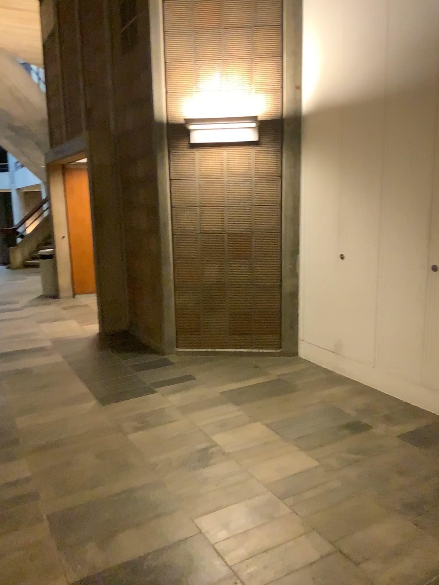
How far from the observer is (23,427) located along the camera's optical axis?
3289 mm

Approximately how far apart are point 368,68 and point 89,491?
3.35 m

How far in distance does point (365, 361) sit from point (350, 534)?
188 centimetres

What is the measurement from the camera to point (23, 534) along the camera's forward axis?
222 centimetres

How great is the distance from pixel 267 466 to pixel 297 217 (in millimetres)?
2394

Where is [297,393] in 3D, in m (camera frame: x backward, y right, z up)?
(-3.80, 0.62, -0.84)

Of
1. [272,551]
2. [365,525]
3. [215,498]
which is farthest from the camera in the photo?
[215,498]

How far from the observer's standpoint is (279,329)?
4688 millimetres

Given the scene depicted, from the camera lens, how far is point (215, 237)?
15.0 ft

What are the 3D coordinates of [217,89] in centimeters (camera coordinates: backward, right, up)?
(-432, -1, 175)

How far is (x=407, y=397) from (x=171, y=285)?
2.29 metres

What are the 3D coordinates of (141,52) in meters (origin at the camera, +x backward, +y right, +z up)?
(-4.37, -0.69, 2.10)

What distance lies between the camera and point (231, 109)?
14.2 ft

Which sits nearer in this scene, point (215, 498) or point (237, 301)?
point (215, 498)

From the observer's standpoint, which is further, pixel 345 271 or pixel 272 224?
pixel 272 224

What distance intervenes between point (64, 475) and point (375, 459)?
5.79 feet

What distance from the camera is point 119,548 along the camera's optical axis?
6.99ft

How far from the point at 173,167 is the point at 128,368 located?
1894 millimetres

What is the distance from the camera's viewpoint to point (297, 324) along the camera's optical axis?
4590mm

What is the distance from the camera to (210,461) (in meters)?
2.81

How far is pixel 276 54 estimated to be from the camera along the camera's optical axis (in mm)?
4238

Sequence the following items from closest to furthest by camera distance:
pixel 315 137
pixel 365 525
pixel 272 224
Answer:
1. pixel 365 525
2. pixel 315 137
3. pixel 272 224
